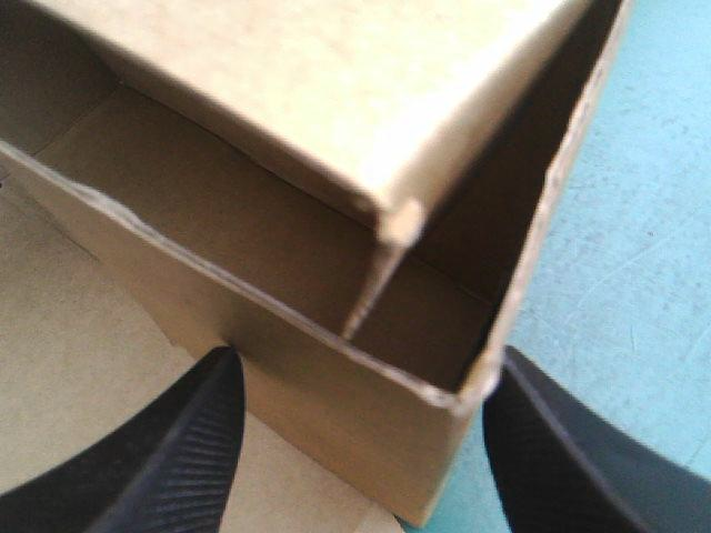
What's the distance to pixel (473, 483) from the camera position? Around 226 millimeters.
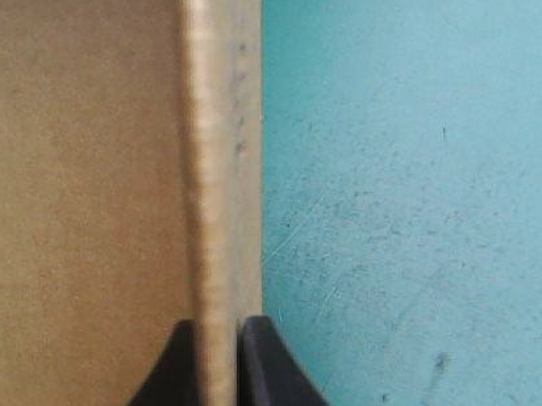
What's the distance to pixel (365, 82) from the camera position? Around 445 millimeters.
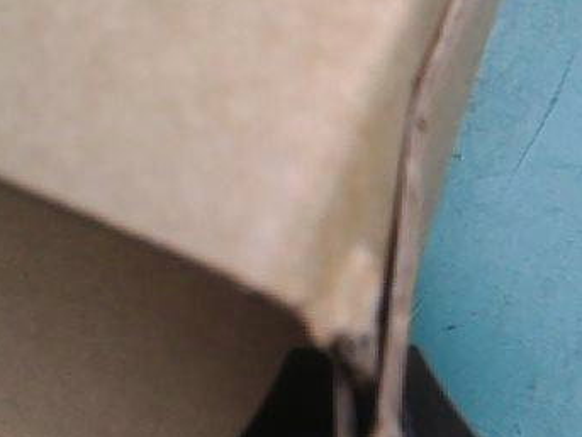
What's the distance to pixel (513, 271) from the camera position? Around 268 millimeters.
